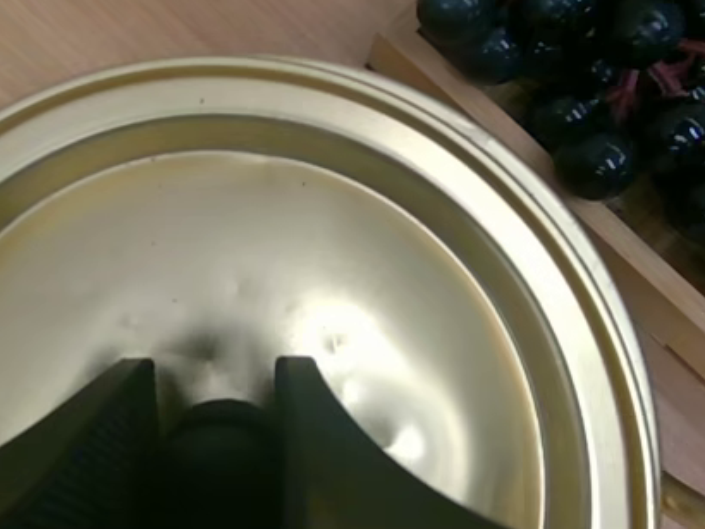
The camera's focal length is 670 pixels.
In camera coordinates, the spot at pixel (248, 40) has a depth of 21.8 cm.
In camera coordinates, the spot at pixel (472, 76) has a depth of 19.1 cm.
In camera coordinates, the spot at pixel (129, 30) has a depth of 21.5 cm.
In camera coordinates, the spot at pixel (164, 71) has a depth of 13.5 cm.
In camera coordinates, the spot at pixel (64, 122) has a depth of 13.3 cm.
